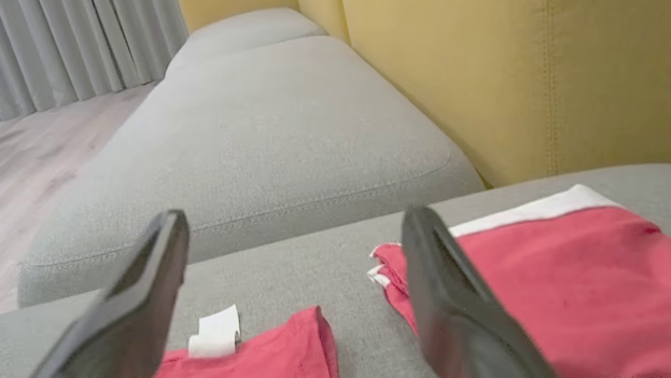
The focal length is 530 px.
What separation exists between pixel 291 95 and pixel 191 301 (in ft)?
1.874

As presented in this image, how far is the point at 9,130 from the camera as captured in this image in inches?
122.57

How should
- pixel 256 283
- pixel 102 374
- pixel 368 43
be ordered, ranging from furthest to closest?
pixel 368 43
pixel 256 283
pixel 102 374

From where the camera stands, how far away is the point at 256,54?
53.71 inches

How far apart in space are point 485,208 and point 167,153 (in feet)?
1.501

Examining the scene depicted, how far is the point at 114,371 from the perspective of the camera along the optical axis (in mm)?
73

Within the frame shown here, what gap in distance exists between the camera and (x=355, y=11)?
1.369 m

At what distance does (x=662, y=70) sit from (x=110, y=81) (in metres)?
3.549

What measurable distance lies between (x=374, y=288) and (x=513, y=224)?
0.091 metres

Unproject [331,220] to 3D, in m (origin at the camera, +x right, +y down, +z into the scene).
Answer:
(-0.005, 0.034, 0.574)

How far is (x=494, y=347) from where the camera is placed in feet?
0.254

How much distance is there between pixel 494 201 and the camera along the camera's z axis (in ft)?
1.477

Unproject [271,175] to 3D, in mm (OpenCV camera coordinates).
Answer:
(-75, -16, 615)

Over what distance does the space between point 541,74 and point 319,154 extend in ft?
0.827

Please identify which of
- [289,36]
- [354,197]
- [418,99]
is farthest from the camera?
[289,36]

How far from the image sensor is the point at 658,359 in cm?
20.2

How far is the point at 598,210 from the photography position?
31.6cm

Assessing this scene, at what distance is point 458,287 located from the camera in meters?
0.089

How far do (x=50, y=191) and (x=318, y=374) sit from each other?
6.295 feet

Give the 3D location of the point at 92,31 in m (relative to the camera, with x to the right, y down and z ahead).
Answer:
(-1.608, -1.042, 3.363)

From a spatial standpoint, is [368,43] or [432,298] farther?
[368,43]

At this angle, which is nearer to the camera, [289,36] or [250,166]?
[250,166]

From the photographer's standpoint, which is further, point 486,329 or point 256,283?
point 256,283
